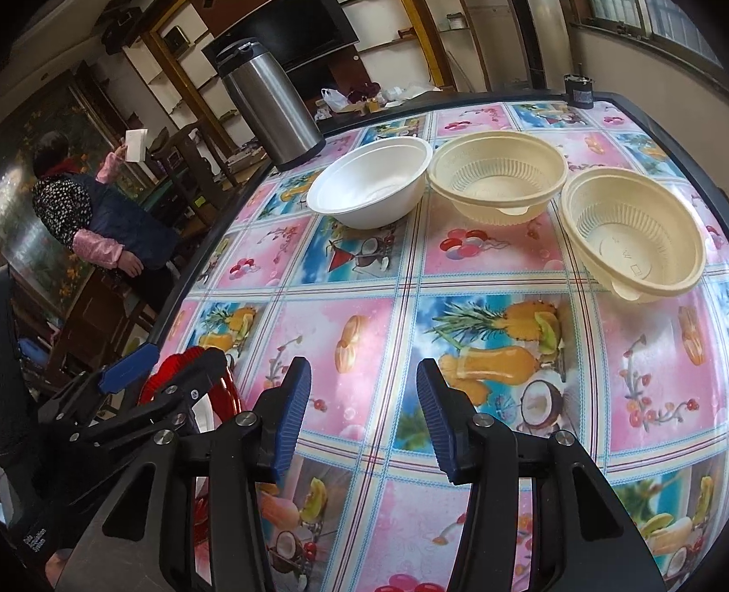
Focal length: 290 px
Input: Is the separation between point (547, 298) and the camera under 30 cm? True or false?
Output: True
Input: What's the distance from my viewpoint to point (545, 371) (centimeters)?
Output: 16.2 cm
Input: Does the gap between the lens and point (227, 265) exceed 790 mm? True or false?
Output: False
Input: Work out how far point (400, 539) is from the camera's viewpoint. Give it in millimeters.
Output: 133 mm
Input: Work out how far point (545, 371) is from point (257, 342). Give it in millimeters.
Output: 264 mm
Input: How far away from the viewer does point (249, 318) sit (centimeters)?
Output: 31.1 cm
